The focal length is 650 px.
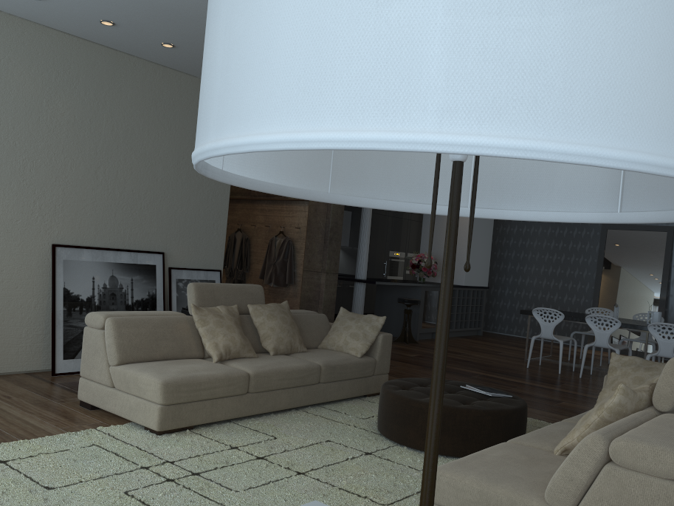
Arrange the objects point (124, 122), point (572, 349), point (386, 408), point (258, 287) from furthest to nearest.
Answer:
point (572, 349)
point (124, 122)
point (258, 287)
point (386, 408)

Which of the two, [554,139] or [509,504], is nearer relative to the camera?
[554,139]

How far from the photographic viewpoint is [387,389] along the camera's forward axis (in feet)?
15.2

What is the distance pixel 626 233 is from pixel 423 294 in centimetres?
401

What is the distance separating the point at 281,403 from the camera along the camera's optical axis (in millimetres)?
4989

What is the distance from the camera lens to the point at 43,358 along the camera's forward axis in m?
5.79

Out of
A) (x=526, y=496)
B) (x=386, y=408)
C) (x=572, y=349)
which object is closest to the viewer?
(x=526, y=496)

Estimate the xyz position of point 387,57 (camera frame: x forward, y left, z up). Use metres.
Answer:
(0.56, -0.04, 0.17)

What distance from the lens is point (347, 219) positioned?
1329 centimetres

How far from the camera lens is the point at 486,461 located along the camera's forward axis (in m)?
2.99

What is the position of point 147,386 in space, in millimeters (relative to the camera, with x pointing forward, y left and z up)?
(4207, 1224, -862)

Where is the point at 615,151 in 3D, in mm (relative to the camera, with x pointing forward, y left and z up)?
(542, -229, 84)

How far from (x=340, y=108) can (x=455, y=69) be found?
0.10 metres

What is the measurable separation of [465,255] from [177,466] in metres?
8.80

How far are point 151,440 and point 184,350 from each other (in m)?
0.96

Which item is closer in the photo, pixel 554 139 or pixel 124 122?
pixel 554 139

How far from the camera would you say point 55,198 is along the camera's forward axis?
5.78 meters

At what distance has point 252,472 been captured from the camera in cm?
363

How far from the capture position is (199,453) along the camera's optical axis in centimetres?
387

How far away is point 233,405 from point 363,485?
1354 millimetres

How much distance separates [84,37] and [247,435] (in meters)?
3.85

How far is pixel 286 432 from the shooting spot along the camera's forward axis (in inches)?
177

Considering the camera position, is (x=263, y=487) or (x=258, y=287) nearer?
(x=263, y=487)
